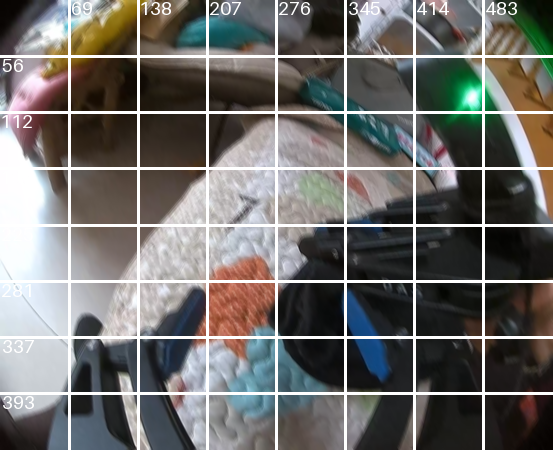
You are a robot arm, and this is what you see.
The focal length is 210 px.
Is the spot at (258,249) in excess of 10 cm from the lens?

Yes.

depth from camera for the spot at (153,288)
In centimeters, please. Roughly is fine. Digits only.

16

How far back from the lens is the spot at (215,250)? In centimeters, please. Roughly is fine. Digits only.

20

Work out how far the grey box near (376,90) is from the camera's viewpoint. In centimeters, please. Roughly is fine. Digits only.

61

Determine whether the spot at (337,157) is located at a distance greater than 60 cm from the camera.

No.

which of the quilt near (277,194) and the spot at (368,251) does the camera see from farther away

quilt near (277,194)

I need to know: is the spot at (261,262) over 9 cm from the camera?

Yes.

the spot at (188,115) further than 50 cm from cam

Yes.

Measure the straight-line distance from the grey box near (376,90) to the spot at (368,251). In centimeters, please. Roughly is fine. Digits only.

82

